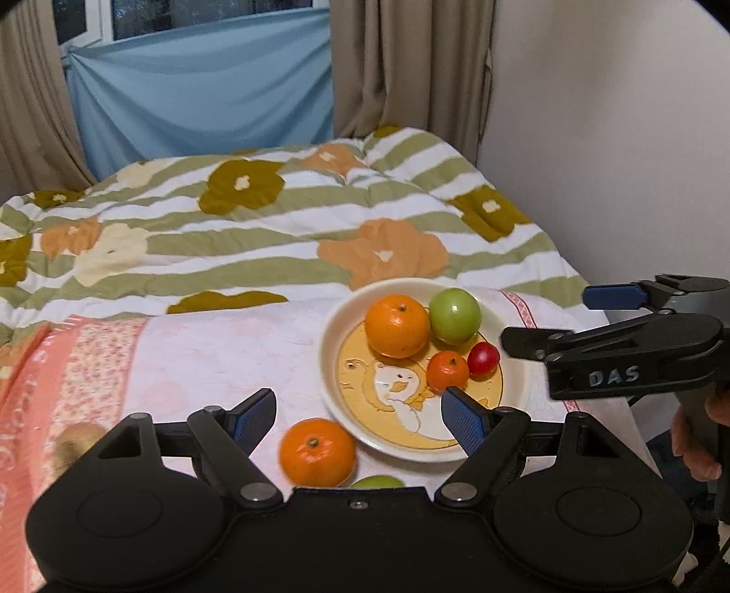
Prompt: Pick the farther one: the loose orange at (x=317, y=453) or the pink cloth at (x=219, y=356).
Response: the pink cloth

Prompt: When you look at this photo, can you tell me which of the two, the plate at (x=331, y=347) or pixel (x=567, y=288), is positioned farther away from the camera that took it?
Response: pixel (x=567, y=288)

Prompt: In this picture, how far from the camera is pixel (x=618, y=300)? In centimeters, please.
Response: 19.4 centimeters

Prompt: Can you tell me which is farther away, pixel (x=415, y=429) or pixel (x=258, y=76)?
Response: pixel (x=258, y=76)

